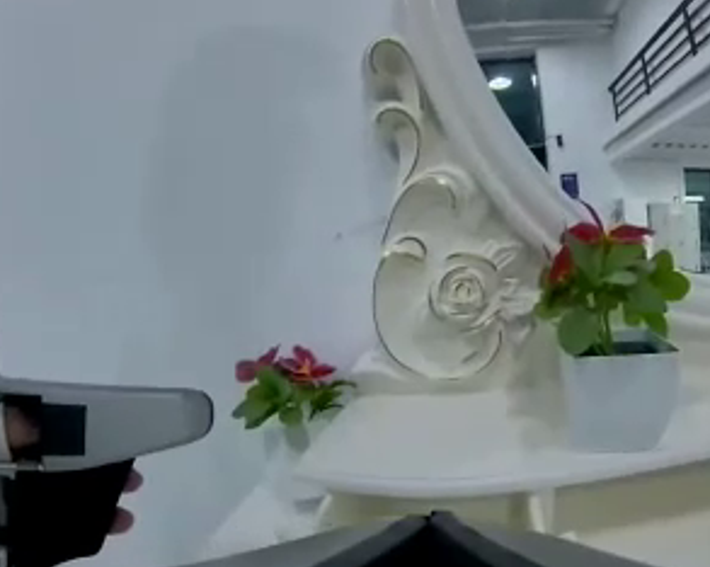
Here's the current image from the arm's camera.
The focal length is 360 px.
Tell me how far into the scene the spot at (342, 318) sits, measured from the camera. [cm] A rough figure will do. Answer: roughly 37 centimeters
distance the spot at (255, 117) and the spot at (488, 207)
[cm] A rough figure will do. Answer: roughly 25 centimeters
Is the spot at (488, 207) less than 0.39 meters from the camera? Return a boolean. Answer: true
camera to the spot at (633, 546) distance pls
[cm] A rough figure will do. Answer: roughly 17 centimeters
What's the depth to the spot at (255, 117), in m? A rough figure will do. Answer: roughly 0.38 meters
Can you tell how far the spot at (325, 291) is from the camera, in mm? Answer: roughly 374 millimeters
